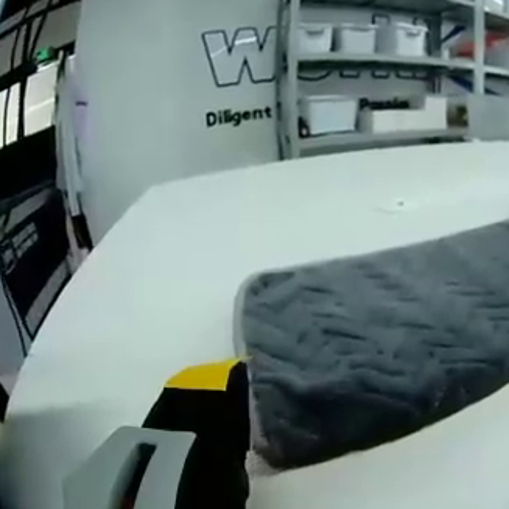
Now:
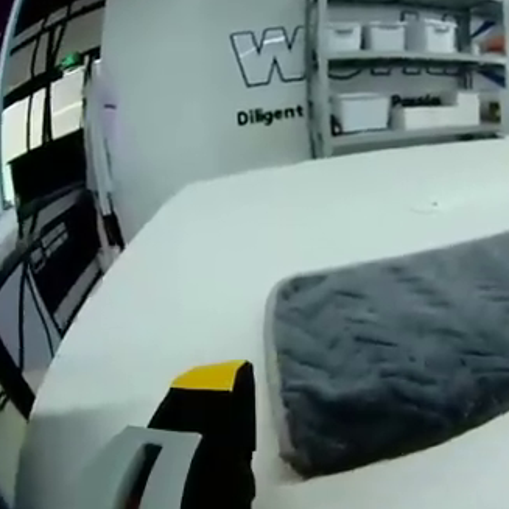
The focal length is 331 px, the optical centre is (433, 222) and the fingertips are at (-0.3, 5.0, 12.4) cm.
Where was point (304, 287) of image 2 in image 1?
[273, 283]
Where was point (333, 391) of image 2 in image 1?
[303, 383]
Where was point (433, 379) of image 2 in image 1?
[402, 370]
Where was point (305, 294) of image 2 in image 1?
[274, 290]
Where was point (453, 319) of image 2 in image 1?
[421, 313]
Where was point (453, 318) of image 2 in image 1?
[421, 312]
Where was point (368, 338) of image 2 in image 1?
[336, 331]
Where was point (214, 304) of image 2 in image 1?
[182, 301]
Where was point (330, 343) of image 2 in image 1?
[299, 336]
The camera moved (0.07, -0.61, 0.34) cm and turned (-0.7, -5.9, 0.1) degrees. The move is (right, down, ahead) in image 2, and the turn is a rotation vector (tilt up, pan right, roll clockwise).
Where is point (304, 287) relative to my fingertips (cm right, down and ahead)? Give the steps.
Match in image 1: (273, 283)
Lens distortion: too large to triangulate
Depth by eye ≈ 23.2 cm
Right of the camera ≈ -9.7 cm
Down from the camera ≈ 4.9 cm
From the fingertips = (right, down, depth) − fingertips = (-9.7, 4.9, 23.2) − (-0.3, 5.0, 12.4) = (-9.4, -0.1, 10.8) cm
Is that point where the fingertips would close? no
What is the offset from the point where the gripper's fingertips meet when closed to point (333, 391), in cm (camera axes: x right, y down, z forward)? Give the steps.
Match in image 1: (303, 383)
Lens distortion: noticeable, but triangulation still works here
With the camera's turn undone = (303, 383) rotated by (0.7, 5.9, -0.1) degrees = (342, 373)
Parallax in y = 373 − 391 = -18 px
Pixels from centre = 373 − 222 = 151 px
Depth = (focal length × move down − pixels from centre × move ahead) / parallax = (331 × (-0.61) − 151 × 0.34) / (-18) = (-201.91 − 51.34) / (-18) = -253.25 / (-18) = 14.1 cm
Right of the camera ≈ -4.9 cm
Down from the camera ≈ 8.2 cm
From the fingertips = (right, down, depth) − fingertips = (-4.9, 8.2, 14.1) − (-0.3, 5.0, 12.4) = (-4.6, 3.2, 1.7) cm
Is that point where the fingertips would close? no
